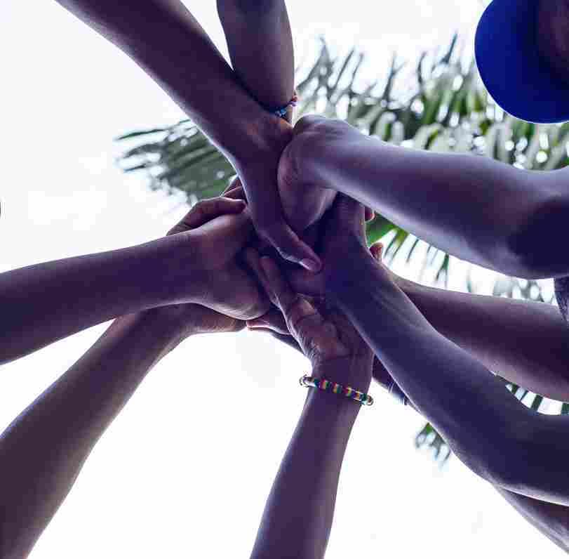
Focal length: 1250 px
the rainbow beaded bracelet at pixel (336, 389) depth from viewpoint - 108.5 cm.
